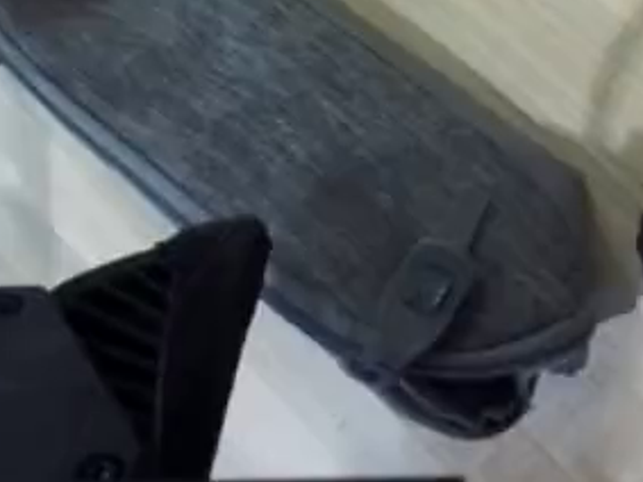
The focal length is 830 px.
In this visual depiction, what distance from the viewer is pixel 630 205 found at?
9.56 inches

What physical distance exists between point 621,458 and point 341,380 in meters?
0.121

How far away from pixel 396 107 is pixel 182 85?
0.062 metres

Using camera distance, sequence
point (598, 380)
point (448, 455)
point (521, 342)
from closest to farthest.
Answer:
point (521, 342) < point (598, 380) < point (448, 455)

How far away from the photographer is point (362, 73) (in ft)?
0.811

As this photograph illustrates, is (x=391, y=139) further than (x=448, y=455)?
No

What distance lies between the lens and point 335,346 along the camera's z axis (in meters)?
0.218

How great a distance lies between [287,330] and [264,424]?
0.055m

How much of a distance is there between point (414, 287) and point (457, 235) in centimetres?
1.9

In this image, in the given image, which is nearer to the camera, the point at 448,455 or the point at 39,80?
the point at 39,80

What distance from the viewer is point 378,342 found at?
0.701ft

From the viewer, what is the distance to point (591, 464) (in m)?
0.283

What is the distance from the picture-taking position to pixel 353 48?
25.3cm

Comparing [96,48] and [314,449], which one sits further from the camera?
[314,449]

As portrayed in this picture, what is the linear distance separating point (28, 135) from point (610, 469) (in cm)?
32.5

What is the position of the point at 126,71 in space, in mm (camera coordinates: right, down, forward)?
(-56, -50, 251)

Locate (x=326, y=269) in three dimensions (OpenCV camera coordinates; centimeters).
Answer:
(0.2, 0.7, 22.1)

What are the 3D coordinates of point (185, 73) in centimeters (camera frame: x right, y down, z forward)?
(-4.0, -4.9, 25.0)

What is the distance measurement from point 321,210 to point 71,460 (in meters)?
0.116

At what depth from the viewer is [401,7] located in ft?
0.899

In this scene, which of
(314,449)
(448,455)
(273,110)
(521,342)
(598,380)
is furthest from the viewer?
(314,449)

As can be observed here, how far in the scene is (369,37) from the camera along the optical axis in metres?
0.261

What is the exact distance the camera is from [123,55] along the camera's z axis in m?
0.255
